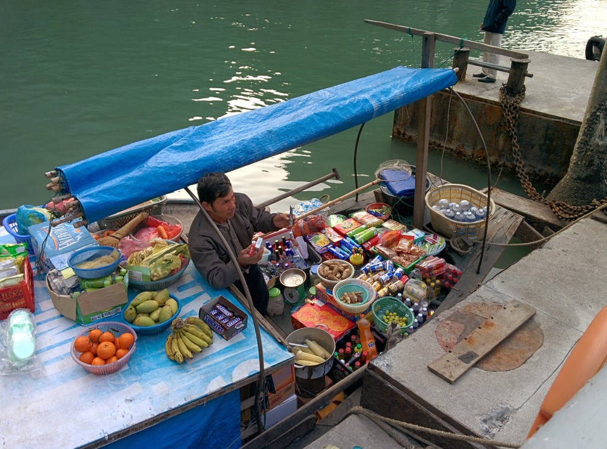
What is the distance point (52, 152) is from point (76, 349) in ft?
22.5

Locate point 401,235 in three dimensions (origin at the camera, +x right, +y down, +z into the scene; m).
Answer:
(1.10, 0.13, 5.07)

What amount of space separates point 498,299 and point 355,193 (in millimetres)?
2243

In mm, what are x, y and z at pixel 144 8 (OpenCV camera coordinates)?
(-6359, -8677, 18109)

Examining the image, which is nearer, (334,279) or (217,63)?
(334,279)

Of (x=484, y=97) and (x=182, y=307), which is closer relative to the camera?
(x=182, y=307)

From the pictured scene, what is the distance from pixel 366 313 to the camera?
4.18 meters

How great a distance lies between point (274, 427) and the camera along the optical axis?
3248 millimetres

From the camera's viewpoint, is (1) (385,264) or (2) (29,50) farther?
(2) (29,50)

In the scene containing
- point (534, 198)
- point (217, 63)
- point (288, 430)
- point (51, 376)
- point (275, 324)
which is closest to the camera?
point (51, 376)

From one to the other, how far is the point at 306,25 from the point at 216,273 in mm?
15872

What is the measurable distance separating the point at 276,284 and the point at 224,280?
4.30ft

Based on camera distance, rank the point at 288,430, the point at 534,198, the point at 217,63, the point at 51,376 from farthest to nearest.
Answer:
the point at 217,63, the point at 534,198, the point at 288,430, the point at 51,376

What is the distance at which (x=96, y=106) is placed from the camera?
33.6ft

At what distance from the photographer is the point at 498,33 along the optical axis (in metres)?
8.01

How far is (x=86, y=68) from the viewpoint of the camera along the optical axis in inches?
479

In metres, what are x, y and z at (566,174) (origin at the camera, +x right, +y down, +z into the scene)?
(3.69, -0.70, 6.32)

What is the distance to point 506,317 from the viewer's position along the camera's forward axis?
142 inches

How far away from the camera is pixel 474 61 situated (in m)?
7.99

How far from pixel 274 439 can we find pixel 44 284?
2.14 meters

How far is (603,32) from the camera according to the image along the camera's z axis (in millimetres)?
17234

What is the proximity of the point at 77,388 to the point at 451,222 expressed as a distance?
388cm

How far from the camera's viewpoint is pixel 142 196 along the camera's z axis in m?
2.78
